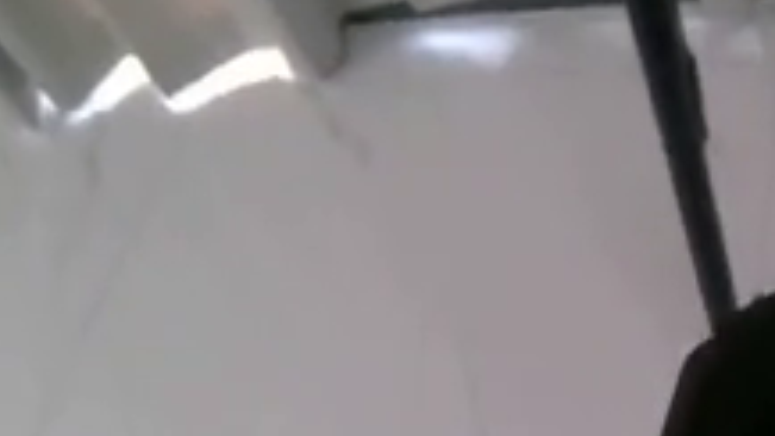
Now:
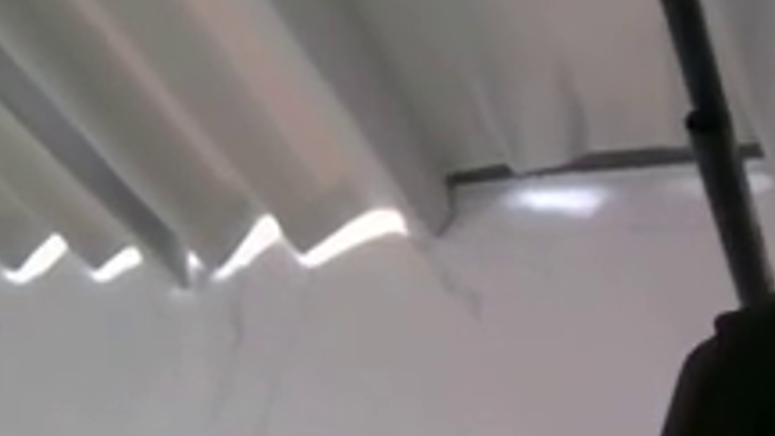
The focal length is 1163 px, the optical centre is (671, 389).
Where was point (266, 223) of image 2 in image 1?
[129, 63]
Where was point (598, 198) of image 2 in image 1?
[509, 39]
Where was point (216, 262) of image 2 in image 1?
[71, 104]
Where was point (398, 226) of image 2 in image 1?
[282, 69]
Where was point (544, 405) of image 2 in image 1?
[435, 261]
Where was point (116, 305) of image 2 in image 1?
out of view
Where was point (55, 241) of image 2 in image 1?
out of view
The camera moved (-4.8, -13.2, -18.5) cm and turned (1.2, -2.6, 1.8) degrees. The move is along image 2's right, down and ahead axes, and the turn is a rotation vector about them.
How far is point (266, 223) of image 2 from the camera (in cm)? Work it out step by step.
Same point in image 1: (129, 63)
Lens distortion: small
Without the rotation = (129, 63) rotated by (-1.2, 2.6, -1.8) degrees = (185, 111)
Disparity in y = 111 - 223 = -112 px
Pixels from centre = 111 - 389 = -278 px
Depth = (focal length · move down - pixels from centre · move ahead) / disparity = (1163 · (-13.2) - (-278) · (-18.5)) / (-112) = (-15351.6 - 5143) / (-112) = -20494.6 / (-112) = 183.0 cm
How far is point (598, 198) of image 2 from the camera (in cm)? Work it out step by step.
Same point in image 1: (509, 39)
Lens distortion: small
Without the rotation = (509, 39) rotated by (-1.2, 2.6, -1.8) degrees = (553, 72)
Disparity in y = 72 - 198 = -126 px
Pixels from centre = 72 - 389 = -317 px
Depth = (focal length · move down - pixels from centre · move ahead) / disparity = (1163 · (-13.2) - (-317) · (-18.5)) / (-126) = (-15351.6 - 5864.5) / (-126) = -21216.1 / (-126) = 168.4 cm
